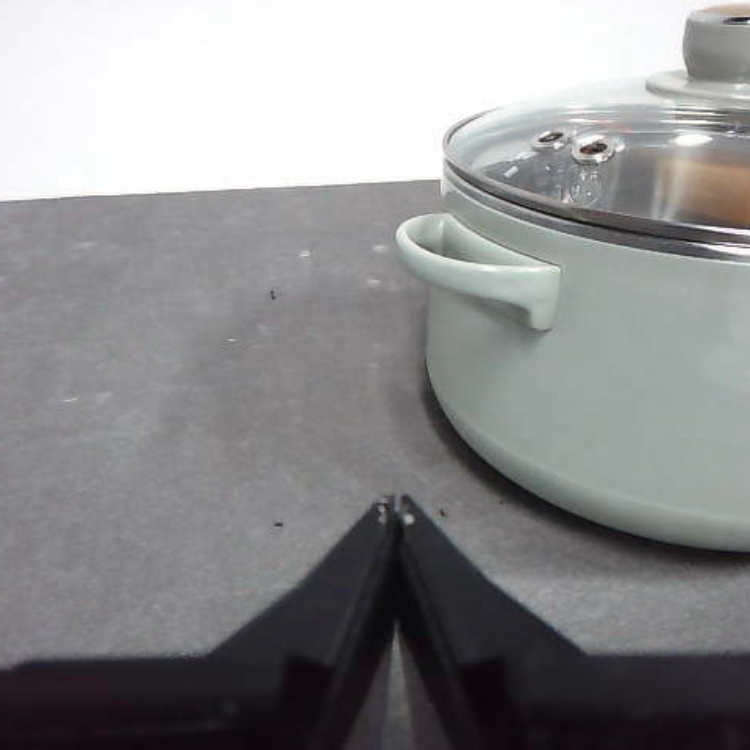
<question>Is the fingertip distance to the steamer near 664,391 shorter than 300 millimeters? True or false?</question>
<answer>True.</answer>
